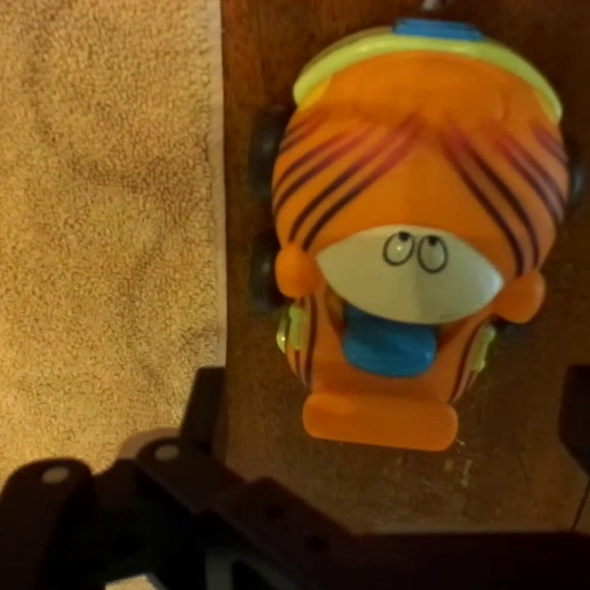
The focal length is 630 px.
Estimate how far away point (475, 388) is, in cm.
26.6
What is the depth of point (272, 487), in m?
0.099
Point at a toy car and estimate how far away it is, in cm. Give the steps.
Location: (421, 172)
Edges: (272, 218), (551, 248)
Size in pixels = sqrt((551 - 272)^2 + (248 - 218)^2) = 281 px
Physical size ≈ 7.1 cm
Depth = focal length * physical size / size in pixels = 630 * 7.1 / 281 = 15.9 cm
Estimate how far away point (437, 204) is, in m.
0.147
